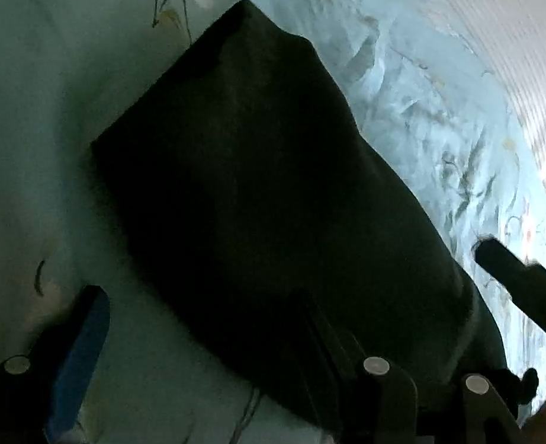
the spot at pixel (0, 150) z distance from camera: 9.7 centimeters
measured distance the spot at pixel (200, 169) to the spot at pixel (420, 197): 23.2 centimeters
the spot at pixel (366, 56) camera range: 30.9 centimeters
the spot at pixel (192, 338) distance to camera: 13.4 centimeters
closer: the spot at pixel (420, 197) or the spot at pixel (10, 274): The spot at pixel (10, 274)
